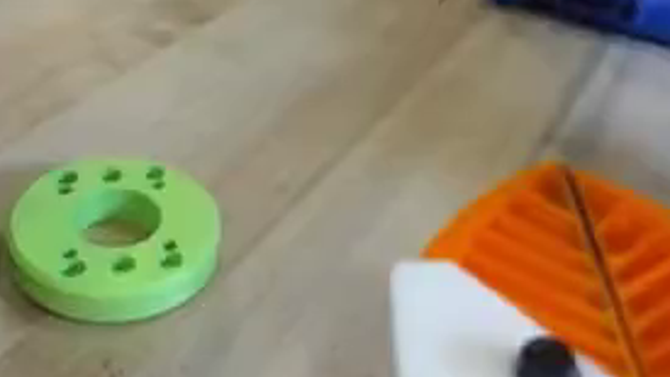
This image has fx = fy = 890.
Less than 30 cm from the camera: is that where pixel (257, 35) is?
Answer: no
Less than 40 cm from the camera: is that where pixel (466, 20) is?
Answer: no
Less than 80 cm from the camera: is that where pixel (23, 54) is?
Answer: yes
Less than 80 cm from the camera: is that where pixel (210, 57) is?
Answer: yes
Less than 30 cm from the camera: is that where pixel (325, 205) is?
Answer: no
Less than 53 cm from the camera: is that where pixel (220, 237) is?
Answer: yes
